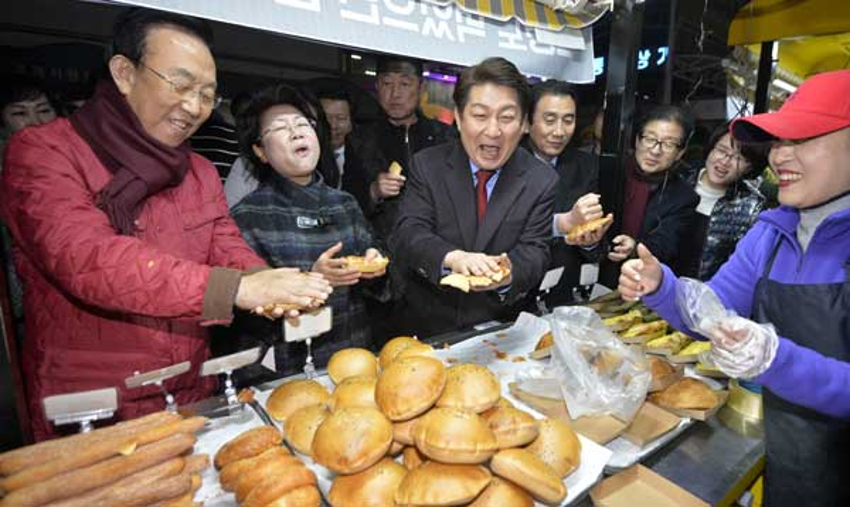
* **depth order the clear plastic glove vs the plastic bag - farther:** The plastic bag.
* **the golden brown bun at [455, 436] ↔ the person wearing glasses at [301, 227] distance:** 27.8 inches.
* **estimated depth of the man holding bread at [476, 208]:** 52.8 inches.
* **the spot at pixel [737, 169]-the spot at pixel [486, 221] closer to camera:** The spot at pixel [486, 221].
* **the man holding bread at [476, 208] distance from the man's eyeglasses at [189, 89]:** 28.7 inches.
